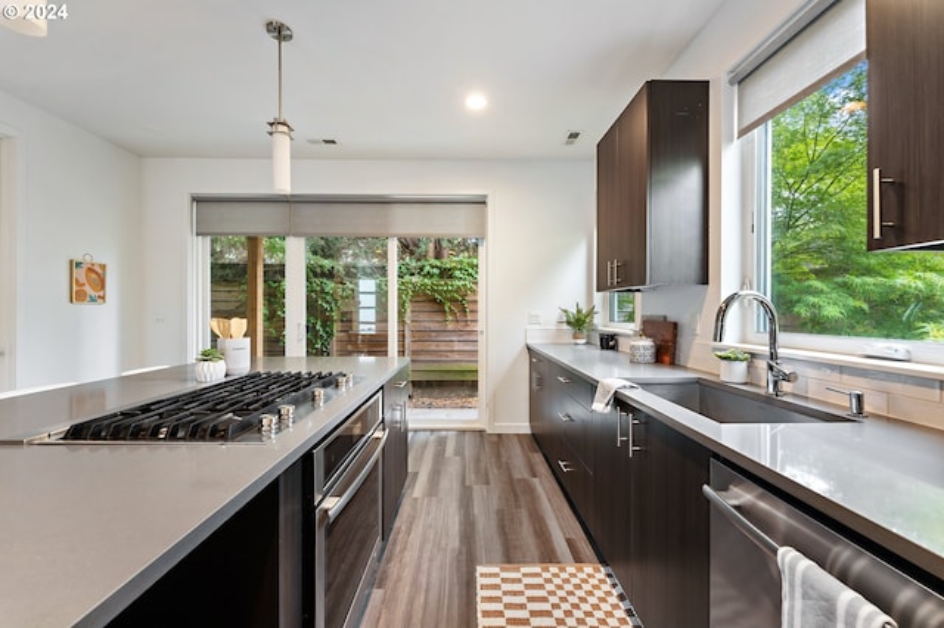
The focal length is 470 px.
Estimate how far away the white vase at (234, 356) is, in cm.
208.0
